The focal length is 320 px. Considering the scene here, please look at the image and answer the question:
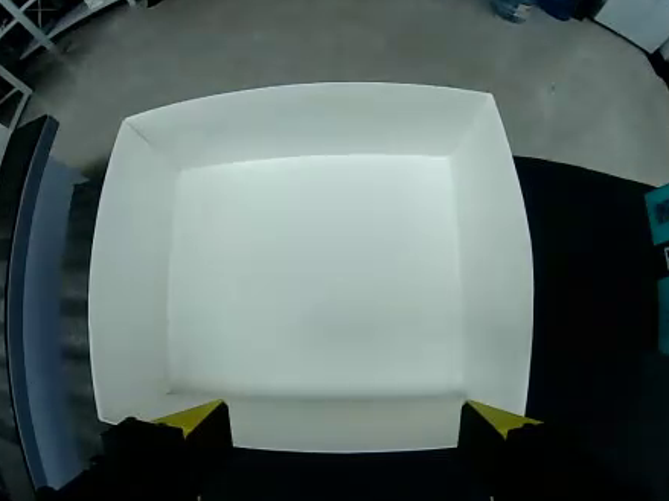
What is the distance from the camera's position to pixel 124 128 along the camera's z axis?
0.27 m

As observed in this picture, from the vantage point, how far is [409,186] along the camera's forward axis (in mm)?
384

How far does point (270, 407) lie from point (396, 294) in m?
0.19

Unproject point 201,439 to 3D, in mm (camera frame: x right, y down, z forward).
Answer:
(-41, 56, 79)

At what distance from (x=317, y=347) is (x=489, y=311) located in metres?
0.19

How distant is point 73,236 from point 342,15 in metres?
0.61

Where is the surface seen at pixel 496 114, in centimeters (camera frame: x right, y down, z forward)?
(14.4, -12.7, 24.9)

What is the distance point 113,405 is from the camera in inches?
9.13

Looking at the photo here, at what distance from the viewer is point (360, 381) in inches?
13.48

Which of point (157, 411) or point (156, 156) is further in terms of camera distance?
point (156, 156)

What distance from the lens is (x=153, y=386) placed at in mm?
312

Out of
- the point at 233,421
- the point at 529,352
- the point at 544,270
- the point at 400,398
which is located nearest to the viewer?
the point at 529,352

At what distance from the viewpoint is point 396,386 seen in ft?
1.11

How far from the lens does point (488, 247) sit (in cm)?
29.2

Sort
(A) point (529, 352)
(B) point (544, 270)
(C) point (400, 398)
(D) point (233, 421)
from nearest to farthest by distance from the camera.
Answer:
(A) point (529, 352), (D) point (233, 421), (C) point (400, 398), (B) point (544, 270)

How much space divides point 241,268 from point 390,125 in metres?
0.24

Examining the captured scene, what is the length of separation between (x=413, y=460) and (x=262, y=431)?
0.20 meters

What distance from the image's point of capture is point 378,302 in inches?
14.14

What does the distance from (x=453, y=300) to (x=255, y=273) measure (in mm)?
235

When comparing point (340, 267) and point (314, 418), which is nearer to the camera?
point (314, 418)

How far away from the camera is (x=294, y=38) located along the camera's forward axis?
556mm

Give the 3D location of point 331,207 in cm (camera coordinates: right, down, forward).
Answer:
(-0.4, -5.1, 38.3)

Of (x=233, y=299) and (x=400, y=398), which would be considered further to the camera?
(x=233, y=299)
